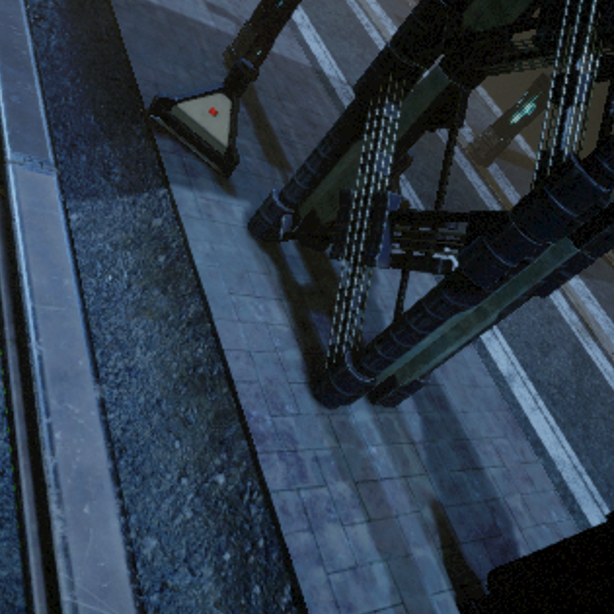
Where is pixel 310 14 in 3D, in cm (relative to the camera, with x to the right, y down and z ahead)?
(2, -767, 1632)

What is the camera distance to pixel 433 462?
8.01 metres

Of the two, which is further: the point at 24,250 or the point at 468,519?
the point at 468,519

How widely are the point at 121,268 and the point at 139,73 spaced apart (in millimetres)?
3597

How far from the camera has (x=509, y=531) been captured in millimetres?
8088

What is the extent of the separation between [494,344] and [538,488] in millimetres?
2652

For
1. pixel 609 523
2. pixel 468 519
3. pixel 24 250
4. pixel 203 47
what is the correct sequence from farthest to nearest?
pixel 203 47 → pixel 468 519 → pixel 24 250 → pixel 609 523

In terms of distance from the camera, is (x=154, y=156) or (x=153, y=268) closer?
(x=153, y=268)

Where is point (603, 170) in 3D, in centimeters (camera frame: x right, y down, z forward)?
(232, -110, 526)

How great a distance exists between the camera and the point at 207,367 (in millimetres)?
6995

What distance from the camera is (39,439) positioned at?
5.43 m

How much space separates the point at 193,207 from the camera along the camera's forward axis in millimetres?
8233

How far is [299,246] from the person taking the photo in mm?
9192

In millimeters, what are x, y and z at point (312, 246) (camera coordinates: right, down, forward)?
(37, -896, 9199)

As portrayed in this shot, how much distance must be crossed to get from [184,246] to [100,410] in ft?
8.57

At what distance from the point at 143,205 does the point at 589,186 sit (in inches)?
214

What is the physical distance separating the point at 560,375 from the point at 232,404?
724 cm

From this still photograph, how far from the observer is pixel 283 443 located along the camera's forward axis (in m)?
6.67

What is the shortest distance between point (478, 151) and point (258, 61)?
7.24 meters

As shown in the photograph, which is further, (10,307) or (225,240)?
(225,240)

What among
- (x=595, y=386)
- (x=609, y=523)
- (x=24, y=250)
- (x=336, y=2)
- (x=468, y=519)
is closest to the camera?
(x=609, y=523)

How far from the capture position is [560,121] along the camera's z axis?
219 inches

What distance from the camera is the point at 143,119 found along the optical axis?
29.5ft
